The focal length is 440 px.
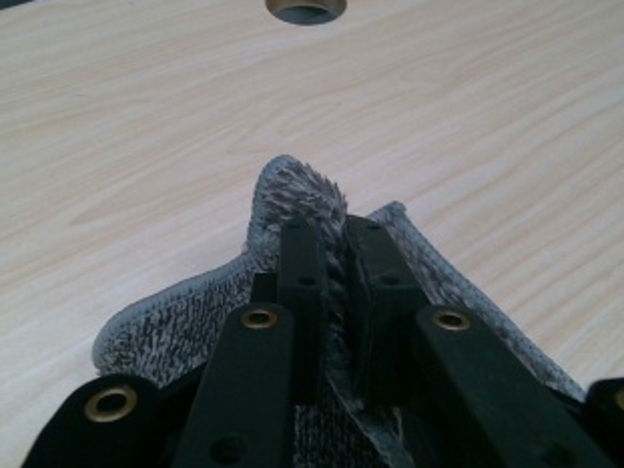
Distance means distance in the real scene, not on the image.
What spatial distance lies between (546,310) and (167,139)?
0.18m

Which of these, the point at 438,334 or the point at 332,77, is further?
the point at 332,77

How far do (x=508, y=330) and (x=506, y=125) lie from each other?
117 millimetres

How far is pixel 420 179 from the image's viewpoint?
7.74 inches

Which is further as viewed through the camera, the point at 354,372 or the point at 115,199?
the point at 115,199

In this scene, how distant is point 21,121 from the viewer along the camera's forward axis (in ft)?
0.67

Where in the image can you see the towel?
(171, 338)

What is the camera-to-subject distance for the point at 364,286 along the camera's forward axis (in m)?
0.08

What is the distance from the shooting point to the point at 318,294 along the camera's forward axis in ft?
0.26

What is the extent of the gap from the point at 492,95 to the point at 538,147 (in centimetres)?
3.8

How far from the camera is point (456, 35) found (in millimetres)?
256

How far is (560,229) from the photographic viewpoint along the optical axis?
18.7 cm

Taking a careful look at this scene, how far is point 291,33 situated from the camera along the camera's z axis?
24.9 cm

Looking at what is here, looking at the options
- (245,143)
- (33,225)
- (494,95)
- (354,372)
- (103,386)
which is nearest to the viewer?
(103,386)

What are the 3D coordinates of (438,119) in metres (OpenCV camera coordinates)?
(0.062, -0.057, 0.218)

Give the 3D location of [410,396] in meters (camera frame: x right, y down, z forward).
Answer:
(0.017, 0.028, 0.077)

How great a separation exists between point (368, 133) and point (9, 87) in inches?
7.27

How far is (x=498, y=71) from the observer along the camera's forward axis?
0.788ft
